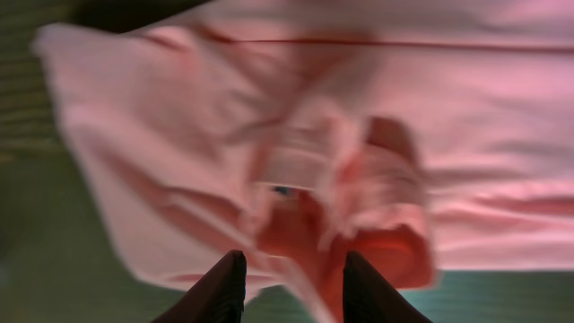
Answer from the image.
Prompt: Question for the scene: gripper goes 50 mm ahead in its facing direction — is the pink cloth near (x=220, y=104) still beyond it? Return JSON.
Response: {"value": true}

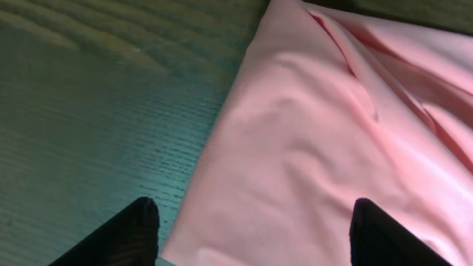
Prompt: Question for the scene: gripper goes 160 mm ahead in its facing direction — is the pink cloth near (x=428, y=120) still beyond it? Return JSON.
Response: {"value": false}

